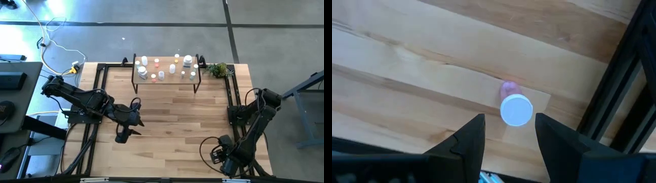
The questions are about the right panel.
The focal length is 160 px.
[request] Robot, is the small white-capped bottle at <517, 109> under 1 centimetre from your finger tips? Answer yes or no.
[reply] No
